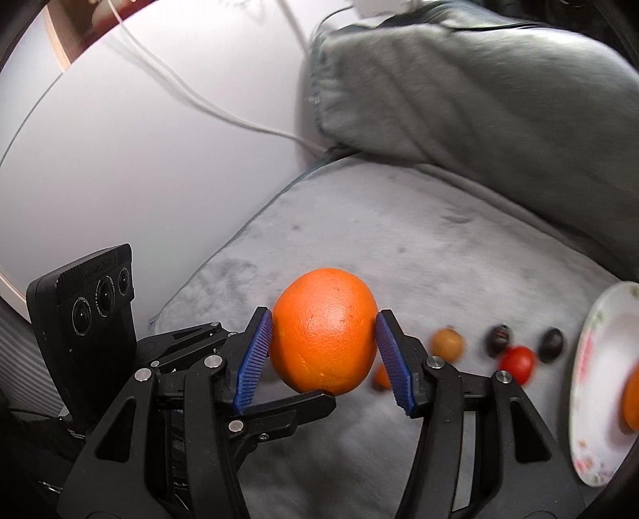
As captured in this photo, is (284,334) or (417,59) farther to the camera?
(417,59)

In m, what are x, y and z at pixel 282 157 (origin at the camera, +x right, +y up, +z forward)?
(-0.062, 0.152, 0.373)

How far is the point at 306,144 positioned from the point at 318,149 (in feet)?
0.081

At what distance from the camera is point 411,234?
247mm

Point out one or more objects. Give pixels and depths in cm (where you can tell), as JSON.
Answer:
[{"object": "floral white plate", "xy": [590, 383]}, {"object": "red fruit", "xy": [517, 363], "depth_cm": 11.4}, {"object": "brown fruit", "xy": [448, 344], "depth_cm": 15.0}, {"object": "small orange fruit", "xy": [382, 377]}]

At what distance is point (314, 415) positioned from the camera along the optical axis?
10.2 centimetres

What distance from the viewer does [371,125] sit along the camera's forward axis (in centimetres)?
30.2

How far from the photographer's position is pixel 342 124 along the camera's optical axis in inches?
12.36

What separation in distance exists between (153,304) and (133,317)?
4.7cm

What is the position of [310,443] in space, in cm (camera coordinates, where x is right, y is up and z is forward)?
(-0.8, -15.5, 15.4)

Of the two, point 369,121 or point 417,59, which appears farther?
point 369,121

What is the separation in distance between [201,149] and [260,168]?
0.100 meters

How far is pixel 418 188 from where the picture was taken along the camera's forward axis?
28.2cm

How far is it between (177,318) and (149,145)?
9.66 inches

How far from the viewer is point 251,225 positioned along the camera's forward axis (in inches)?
14.58

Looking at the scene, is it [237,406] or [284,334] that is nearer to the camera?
[237,406]

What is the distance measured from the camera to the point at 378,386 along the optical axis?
170 millimetres

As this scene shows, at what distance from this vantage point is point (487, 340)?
0.153m
